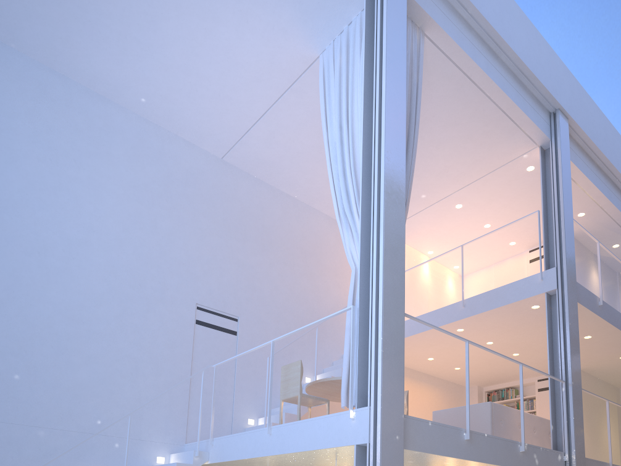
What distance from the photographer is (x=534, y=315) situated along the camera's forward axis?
4.10 meters

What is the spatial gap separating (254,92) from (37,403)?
2509 millimetres

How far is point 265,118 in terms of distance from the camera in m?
4.26

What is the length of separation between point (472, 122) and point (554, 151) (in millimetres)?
660

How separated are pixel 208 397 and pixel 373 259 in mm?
1869

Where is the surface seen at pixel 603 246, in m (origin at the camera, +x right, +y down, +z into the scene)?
(2.40, 0.11, 4.45)

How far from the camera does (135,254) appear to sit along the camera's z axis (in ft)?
12.4

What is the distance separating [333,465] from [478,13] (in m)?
2.88

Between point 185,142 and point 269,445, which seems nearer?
point 269,445

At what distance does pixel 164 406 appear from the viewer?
3393mm

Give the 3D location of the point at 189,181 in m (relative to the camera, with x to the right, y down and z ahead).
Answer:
(-0.93, -0.36, 4.33)

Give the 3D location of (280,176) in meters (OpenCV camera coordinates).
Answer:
(-0.25, -0.43, 4.79)

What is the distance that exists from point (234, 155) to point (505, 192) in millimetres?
2313

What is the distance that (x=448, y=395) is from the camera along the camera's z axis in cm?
570

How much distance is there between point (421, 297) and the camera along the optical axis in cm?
548

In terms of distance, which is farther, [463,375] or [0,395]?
[463,375]

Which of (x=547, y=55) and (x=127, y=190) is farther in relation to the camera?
(x=547, y=55)

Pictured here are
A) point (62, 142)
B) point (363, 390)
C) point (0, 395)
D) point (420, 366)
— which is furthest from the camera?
point (420, 366)

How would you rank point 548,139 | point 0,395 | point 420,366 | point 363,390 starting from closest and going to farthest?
point 363,390
point 0,395
point 548,139
point 420,366

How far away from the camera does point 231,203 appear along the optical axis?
4.52m

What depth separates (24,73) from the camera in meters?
3.83

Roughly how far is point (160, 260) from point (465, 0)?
2477 millimetres

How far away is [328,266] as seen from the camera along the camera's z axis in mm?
4984
